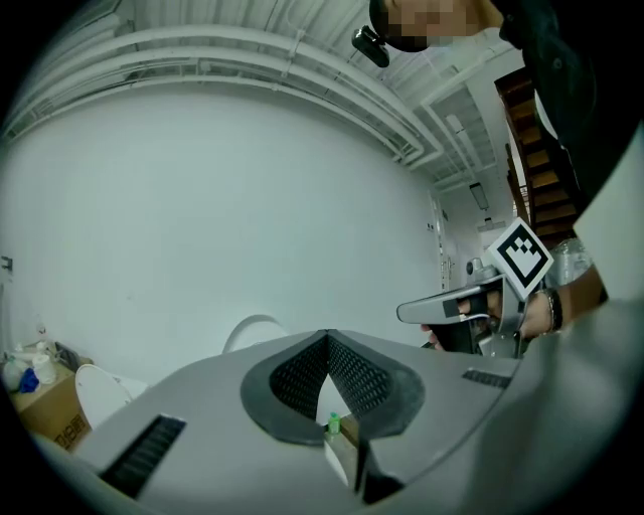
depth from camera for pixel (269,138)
82.8cm
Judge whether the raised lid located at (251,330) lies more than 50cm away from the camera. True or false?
true
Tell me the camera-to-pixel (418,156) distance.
143.0cm
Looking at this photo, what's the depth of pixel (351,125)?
124.6cm
